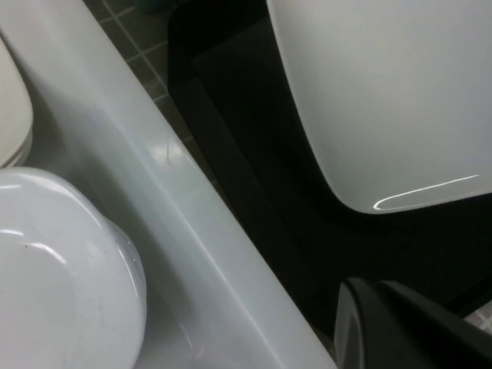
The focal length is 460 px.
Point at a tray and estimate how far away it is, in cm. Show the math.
Pixel: (260, 154)
Opposite edges: (168, 78), (485, 302)
Span in pixels = sqrt((485 - 168)**2 + (302 - 78)**2) = 388 px
True span ~ 28.3 cm
Distance = focal length * true span / span in pixels = 460 * 28.3 / 388 = 33.6 cm
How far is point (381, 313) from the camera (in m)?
0.095
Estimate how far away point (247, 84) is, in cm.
35.8
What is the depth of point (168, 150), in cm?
19.1
